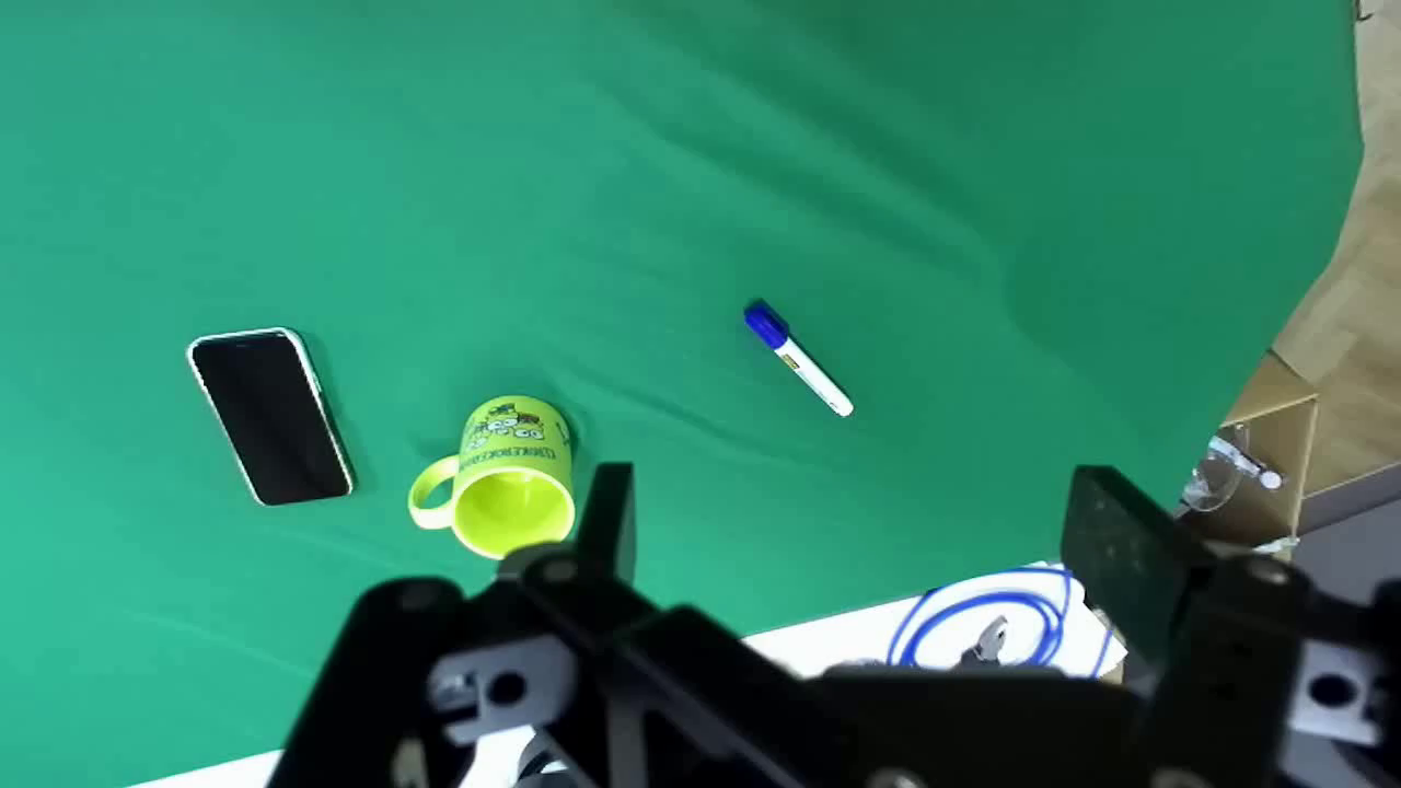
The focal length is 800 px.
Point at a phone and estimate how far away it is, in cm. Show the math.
Position in the image: (273, 415)
Endpoints: (227, 434), (323, 397)
Apparent size = √((323 - 227)² + (434 - 397)²) = 103 px
True size ≈ 7.7 cm
Distance from the camera = focal length · true size / apparent size = 800 · 7.7 / 103 = 59.8 cm
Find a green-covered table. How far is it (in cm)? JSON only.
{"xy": [1095, 198], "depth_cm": 62.7}
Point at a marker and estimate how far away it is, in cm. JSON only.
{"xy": [798, 360], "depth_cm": 63.9}
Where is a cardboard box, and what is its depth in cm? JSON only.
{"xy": [1280, 450], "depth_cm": 137.0}
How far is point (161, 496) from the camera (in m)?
0.618
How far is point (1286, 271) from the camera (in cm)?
70.4
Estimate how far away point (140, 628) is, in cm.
68.3
